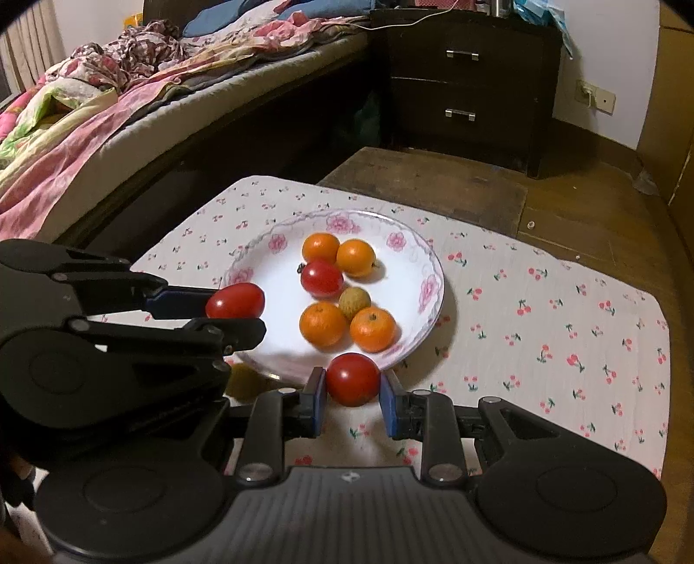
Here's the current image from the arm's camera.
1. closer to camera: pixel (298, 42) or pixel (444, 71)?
pixel (298, 42)
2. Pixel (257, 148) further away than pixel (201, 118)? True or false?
true
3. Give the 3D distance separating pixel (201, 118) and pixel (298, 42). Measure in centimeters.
34.5
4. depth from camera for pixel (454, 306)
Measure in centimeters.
26.8
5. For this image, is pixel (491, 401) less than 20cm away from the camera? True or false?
true
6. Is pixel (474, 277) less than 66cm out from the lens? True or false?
true
